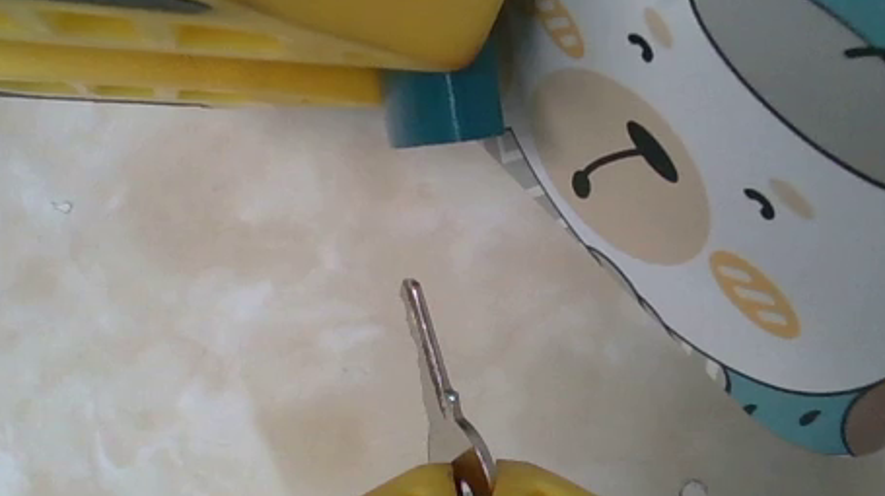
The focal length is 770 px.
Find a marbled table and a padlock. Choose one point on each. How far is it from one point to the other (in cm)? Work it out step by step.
Marbled table: at (70, 329), depth ≈ 19.2 cm
Padlock: at (444, 107), depth ≈ 9.3 cm
Offset across the image ≈ 10.5 cm
Depth offset = 19.2 − 9.3 = 9.9 cm
Distance = √(offset across the image² + depth offset²) = √(10.5² + 9.9²) = 14.4 cm
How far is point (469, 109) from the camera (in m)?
0.094
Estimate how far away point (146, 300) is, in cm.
19.1
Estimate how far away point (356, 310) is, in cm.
17.5
